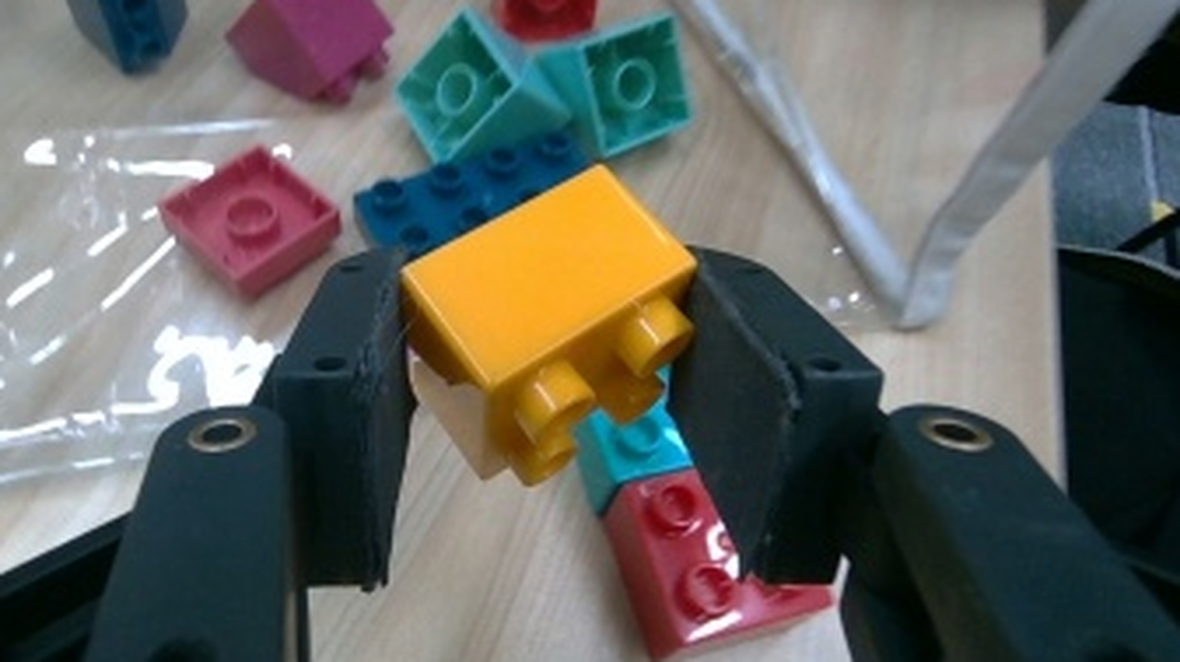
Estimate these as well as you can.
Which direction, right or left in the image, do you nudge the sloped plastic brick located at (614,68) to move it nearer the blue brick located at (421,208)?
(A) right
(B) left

(B) left

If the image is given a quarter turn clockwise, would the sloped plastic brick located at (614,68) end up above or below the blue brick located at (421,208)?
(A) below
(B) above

(A) below

